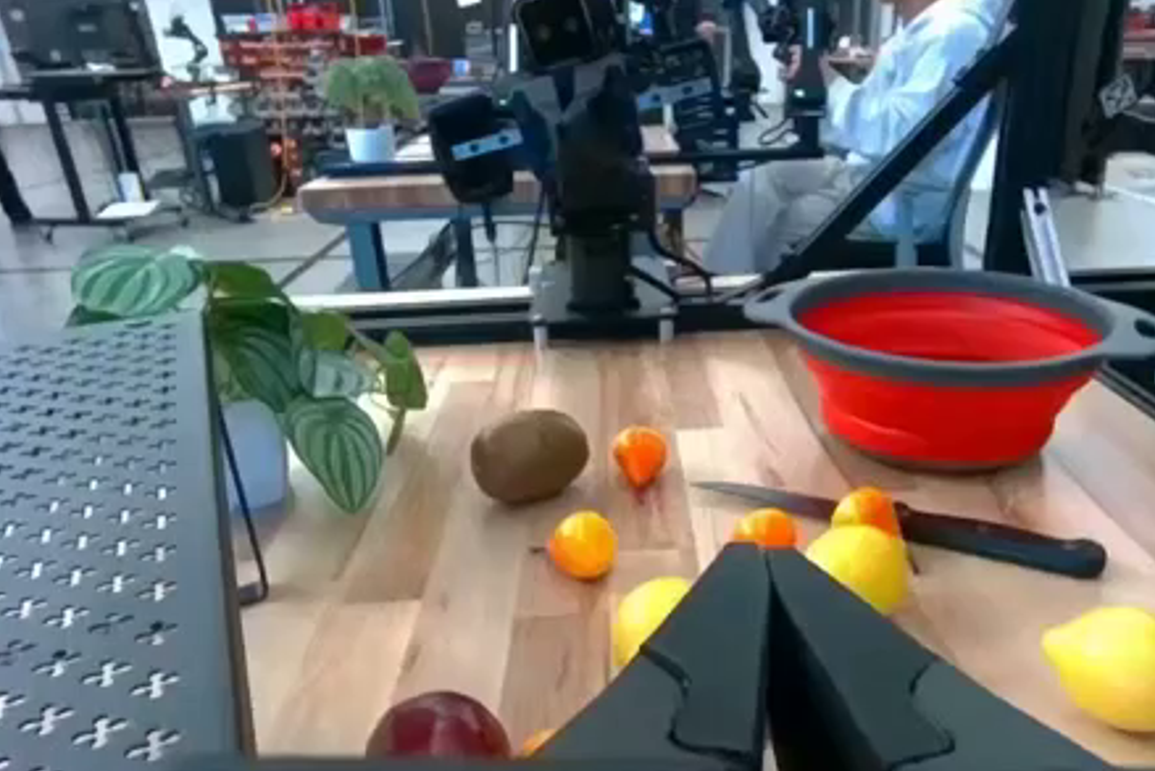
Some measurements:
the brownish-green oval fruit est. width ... 6.7 cm
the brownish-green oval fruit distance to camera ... 48.9 cm
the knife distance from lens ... 42.7 cm
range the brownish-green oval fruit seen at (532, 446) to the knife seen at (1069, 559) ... 29.3 cm
